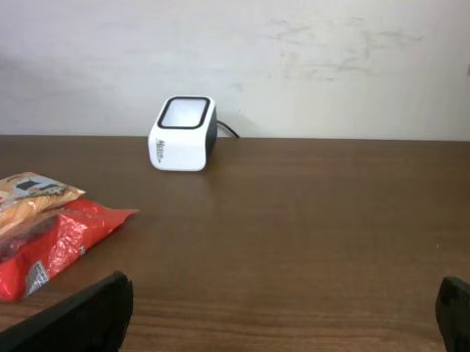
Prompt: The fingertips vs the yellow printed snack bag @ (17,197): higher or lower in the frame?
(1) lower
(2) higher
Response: (1)

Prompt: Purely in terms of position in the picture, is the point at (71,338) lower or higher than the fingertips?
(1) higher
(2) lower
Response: (2)

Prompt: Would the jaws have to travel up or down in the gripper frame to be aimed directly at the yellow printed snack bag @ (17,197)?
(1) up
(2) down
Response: (2)

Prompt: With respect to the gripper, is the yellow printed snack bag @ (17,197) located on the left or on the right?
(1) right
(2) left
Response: (2)

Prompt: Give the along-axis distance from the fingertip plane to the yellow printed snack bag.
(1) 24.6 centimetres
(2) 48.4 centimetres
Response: (1)

